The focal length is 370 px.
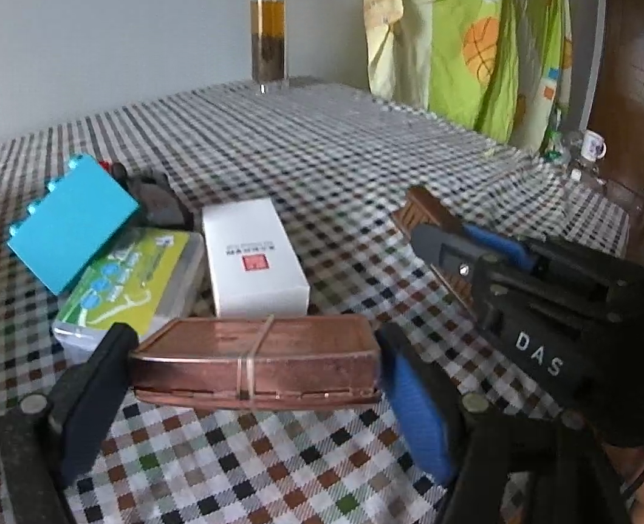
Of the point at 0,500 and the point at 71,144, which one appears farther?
the point at 71,144

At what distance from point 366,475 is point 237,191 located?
0.21 metres

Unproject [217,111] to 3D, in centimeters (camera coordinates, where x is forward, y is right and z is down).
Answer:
(42.3, -12.7, -18.8)

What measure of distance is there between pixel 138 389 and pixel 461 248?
0.464 feet

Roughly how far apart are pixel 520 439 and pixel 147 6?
575 mm

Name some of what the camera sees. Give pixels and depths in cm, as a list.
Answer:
- checked tablecloth (266,478): 11.5 cm
- copper tin (254,365): 9.3 cm

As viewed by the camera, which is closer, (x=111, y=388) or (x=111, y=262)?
(x=111, y=388)

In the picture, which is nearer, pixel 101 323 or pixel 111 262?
pixel 101 323

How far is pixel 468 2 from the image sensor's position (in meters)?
0.59

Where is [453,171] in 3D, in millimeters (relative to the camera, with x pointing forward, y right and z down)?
(331, 128, -83)

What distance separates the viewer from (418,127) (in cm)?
42.9

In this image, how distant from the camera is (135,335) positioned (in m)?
0.10

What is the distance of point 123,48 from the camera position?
15.58 inches

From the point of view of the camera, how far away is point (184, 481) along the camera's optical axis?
10.8 centimetres

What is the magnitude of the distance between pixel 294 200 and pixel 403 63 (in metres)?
0.54

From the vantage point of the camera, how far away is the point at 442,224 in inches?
7.05

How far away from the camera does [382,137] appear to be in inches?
15.20

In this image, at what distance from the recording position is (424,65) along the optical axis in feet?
2.22
